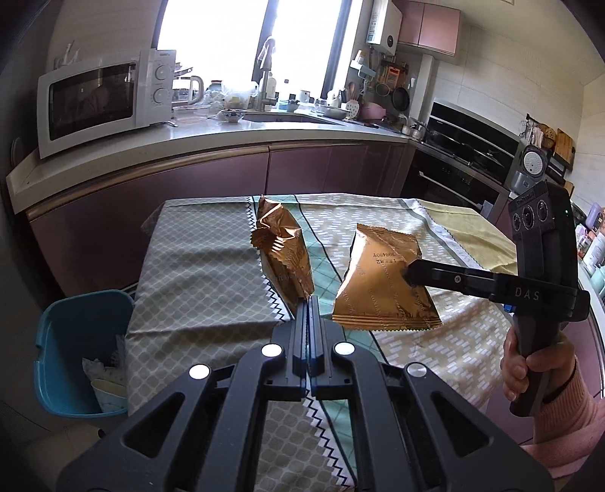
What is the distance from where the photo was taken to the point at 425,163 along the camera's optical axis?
1.589m

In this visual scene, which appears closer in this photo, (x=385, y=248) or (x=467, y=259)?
(x=385, y=248)

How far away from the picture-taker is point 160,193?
1.571 feet

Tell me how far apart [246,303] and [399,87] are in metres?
2.443

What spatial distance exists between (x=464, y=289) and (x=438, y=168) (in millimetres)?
1773

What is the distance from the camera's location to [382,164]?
57.34 inches

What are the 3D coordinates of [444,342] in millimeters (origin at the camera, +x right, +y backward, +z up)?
(176, -238, -124)

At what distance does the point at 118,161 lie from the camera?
355 mm

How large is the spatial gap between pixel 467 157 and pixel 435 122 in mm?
537

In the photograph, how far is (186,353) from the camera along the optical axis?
6.95 inches

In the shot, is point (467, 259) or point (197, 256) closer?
point (197, 256)

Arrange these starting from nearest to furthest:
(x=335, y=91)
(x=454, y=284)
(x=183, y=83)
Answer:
(x=454, y=284)
(x=183, y=83)
(x=335, y=91)

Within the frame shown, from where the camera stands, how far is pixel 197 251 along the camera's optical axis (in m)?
0.285

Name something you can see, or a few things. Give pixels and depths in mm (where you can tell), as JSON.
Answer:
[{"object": "blue trash bin", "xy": [81, 352]}, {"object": "patterned tablecloth", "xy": [212, 265], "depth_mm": 275}, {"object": "kitchen counter", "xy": [212, 136], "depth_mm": 514}, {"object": "oven", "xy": [445, 182], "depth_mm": 1530}, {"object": "white microwave", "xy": [102, 100]}]

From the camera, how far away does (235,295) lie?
0.815 ft

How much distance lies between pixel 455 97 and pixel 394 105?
0.638 m

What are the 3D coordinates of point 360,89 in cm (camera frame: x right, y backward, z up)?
(47.4, -164.2, 132.7)

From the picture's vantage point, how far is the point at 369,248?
0.201 metres
